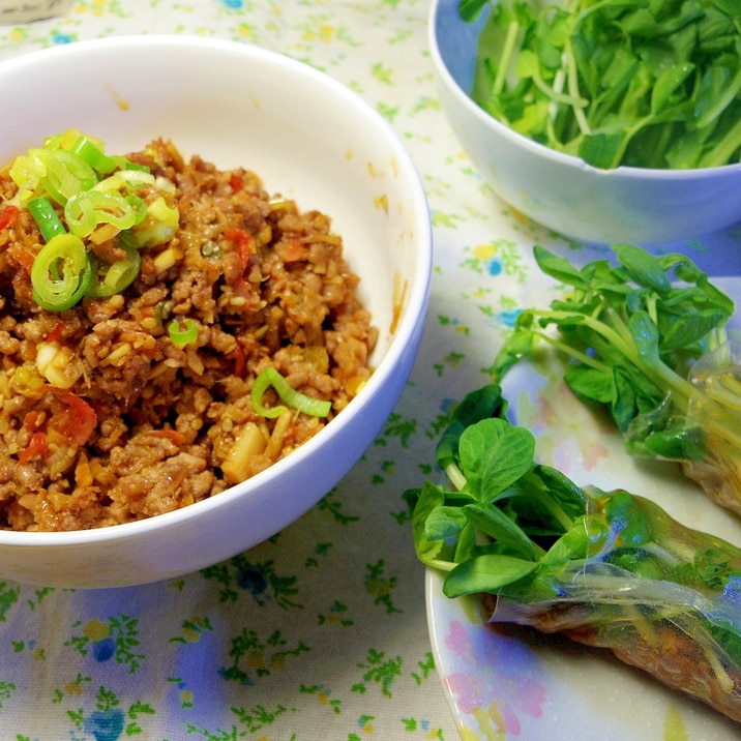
Which is at less depth: pixel (329, 130) or pixel (96, 510)?
A. pixel (96, 510) B. pixel (329, 130)
Answer: A
Could you check if pixel (179, 271) is closer to the camera than 170 millimetres?
A. No B. Yes
Answer: A
distance from camera to the sliced green onion at (285, 396)?
A. 337 millimetres B. 702 millimetres
Answer: A
For this image, determine the depth of pixel (675, 411).
A. 586 millimetres B. 357 millimetres
Answer: B
